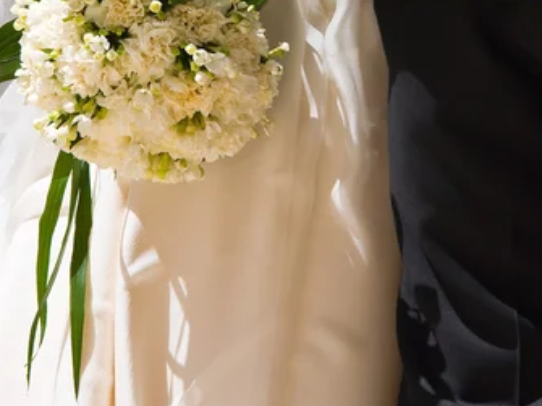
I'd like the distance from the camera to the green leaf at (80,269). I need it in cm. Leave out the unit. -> 169.9
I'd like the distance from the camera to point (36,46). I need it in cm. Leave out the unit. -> 158.9
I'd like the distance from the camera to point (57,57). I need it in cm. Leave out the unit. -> 157.5
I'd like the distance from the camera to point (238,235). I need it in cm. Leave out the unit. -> 168.2
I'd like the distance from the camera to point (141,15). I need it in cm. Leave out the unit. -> 156.0
